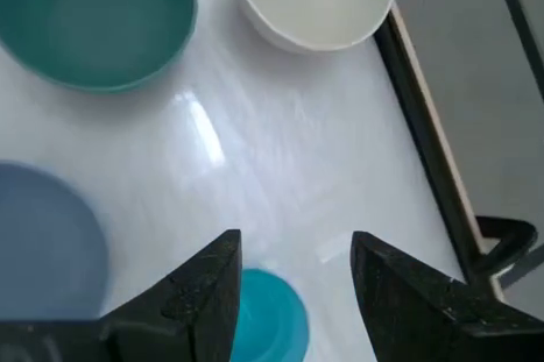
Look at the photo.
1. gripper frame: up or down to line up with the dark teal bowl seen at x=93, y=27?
up
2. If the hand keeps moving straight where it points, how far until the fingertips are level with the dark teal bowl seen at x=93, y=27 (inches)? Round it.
10
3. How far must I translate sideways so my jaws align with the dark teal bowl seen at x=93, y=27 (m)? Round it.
left: 0.16
